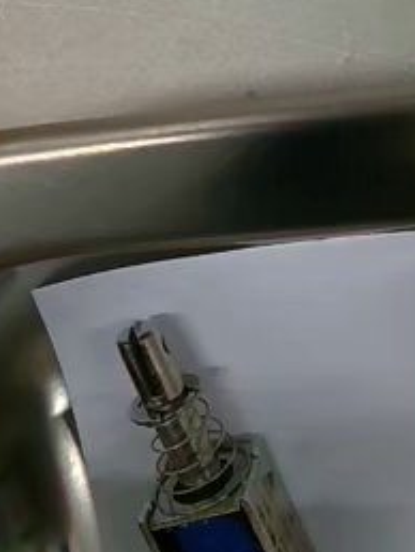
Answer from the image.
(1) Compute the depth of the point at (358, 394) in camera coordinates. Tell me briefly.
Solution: 111mm from the camera.
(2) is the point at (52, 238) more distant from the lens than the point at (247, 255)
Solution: No.
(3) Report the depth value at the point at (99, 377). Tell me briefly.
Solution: 112mm or so.
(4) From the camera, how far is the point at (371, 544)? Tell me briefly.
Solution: Estimated at 122mm.
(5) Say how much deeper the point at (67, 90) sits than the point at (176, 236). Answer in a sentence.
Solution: That's about 28mm.
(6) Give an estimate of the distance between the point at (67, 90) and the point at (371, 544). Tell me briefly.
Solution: 75mm or so.
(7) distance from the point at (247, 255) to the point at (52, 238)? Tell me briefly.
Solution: About 37mm apart.
